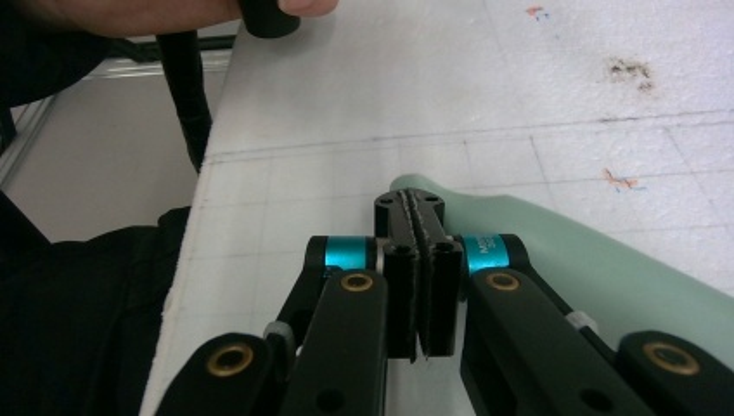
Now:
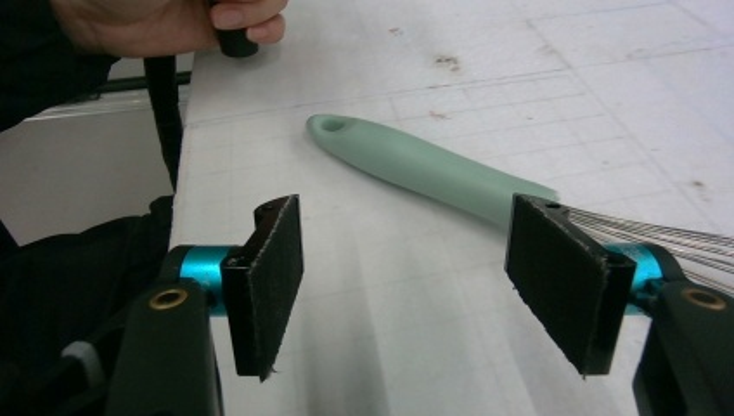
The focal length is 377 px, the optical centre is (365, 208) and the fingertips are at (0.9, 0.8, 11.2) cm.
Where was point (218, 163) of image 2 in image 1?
[244, 237]
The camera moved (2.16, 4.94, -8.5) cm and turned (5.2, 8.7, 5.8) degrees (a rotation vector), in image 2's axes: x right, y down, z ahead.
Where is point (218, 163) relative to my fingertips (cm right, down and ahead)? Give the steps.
In image 1: (244, 237)
Lens distortion: small
Corrected for the turn = (244, 237) rotated by (-5.2, -8.7, -5.8) degrees = (181, 291)
Disparity in y = 291 - 163 = 128 px
Pixels from centre = 291 - 208 = 83 px
Depth = (focal length * move down - pixels from centre * move ahead) / disparity = (377 * 4.94 - 83 * (-8.5)) / 128 = (1862.38 - (-705.5)) / 128 = 2567.88 / 128 = 20.1 cm
Right of the camera = (x - centre x) * depth / focal length = (218 - 365) * 20.1 / 377 = -7.8 cm
Down from the camera = (y - centre y) * depth / focal length = (163 - 208) * 20.1 / 377 = -2.4 cm
From the fingertips = (right, down, depth) - fingertips = (-7.8, -2.4, 20.1) - (0.9, 0.8, 11.2) = (-8.7, -3.2, 8.9) cm
If I closed now, would that point be between the fingertips? no
